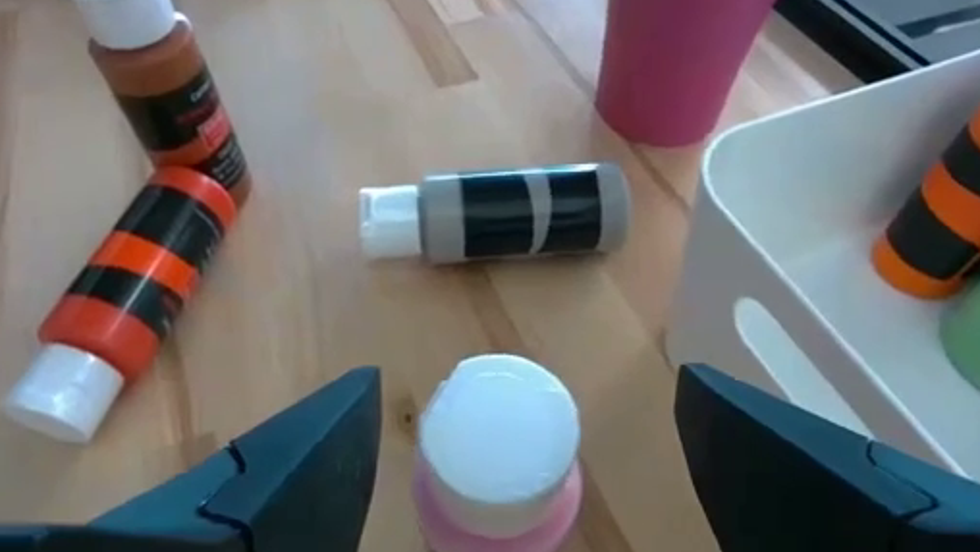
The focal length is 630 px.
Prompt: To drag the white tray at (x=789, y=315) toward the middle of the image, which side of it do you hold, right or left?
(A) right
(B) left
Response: (B)

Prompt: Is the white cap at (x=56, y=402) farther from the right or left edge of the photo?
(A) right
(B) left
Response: (A)

